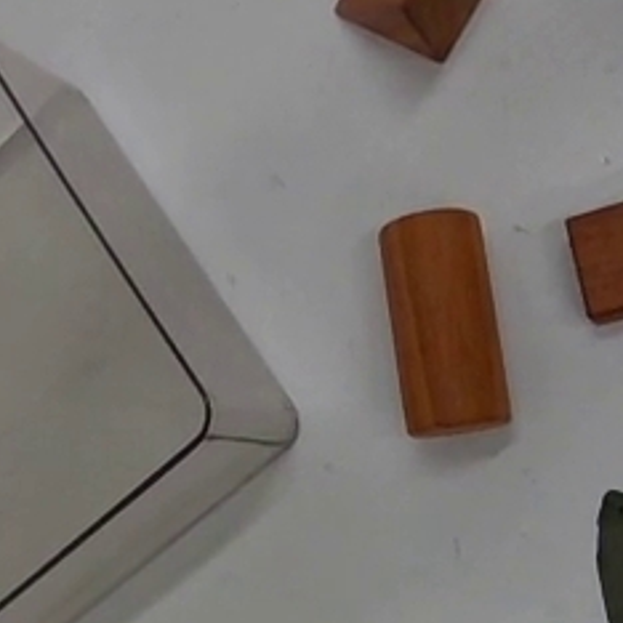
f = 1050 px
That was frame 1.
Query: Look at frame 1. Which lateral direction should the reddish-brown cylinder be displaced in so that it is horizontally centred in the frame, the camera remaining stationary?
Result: left
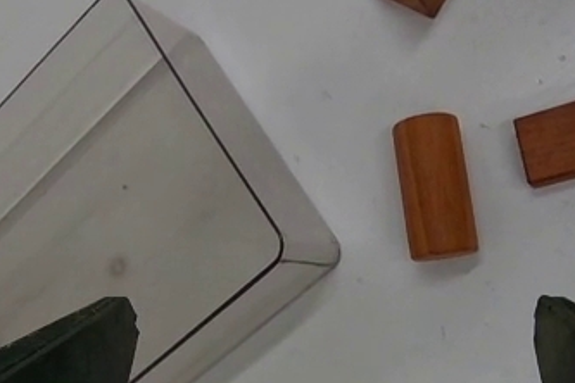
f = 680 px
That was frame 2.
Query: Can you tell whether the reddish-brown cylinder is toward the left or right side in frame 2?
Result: right
